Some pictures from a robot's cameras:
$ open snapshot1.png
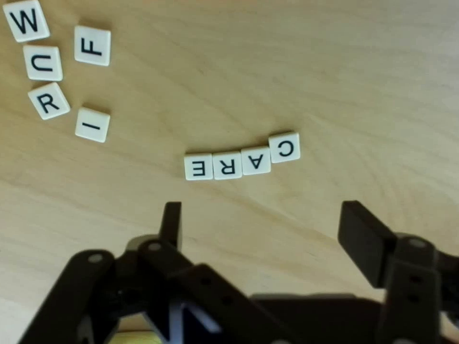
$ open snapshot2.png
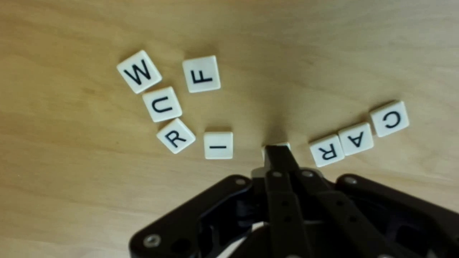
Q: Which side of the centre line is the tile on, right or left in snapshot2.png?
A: right
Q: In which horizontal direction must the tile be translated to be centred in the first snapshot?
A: right
